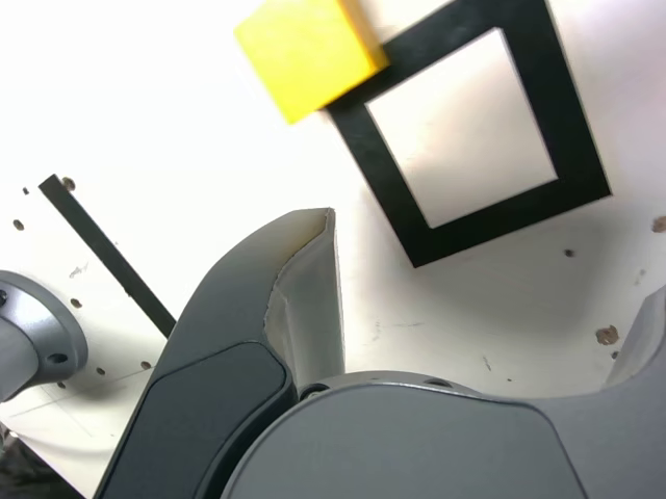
Pixel 101,42 has a depth from the camera of 204 millimetres.
The z-distance from the camera to the straight black tape strip at 105,256 is 273 millimetres.
Measured from the camera, the yellow cube at 309,52 is 145 millimetres away.
From where the picture was taken, pixel 552,192 is about 187 millimetres away.
The camera sees pixel 446,166 at a depth of 193 millimetres.
The distance from the camera to pixel 518,137 is 179 millimetres.
The camera sees pixel 662,142 at a depth of 167 millimetres.
